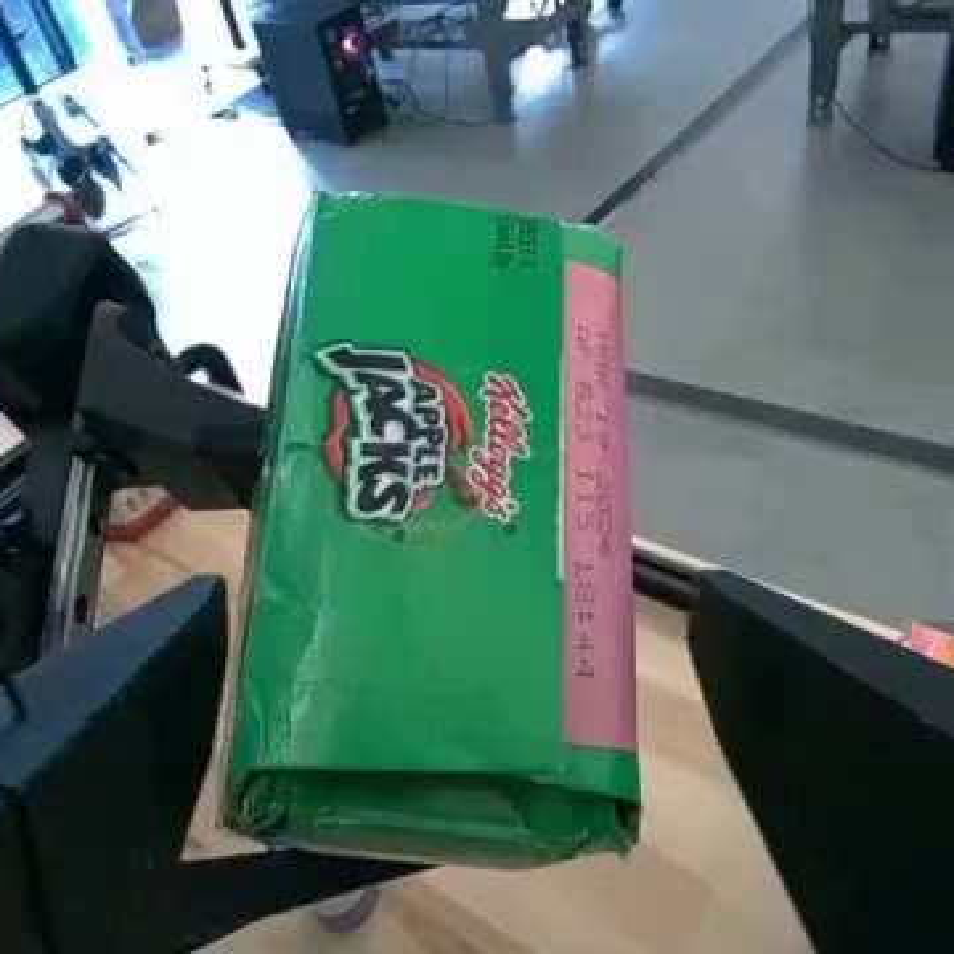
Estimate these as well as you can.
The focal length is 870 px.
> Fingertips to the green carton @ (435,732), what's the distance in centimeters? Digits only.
2.2
